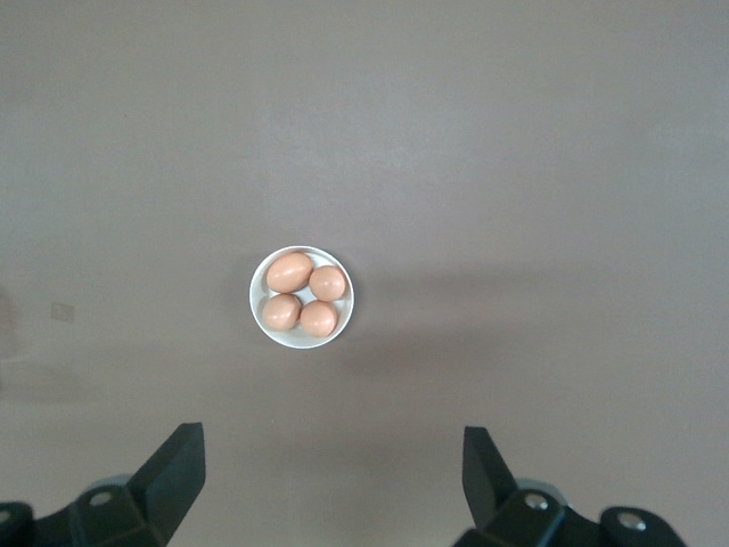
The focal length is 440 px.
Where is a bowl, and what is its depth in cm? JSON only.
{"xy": [294, 339], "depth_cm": 51.5}
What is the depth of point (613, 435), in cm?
56.1
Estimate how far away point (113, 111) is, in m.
0.522
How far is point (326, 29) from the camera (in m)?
0.501
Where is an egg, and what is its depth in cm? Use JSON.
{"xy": [287, 276], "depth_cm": 50.6}
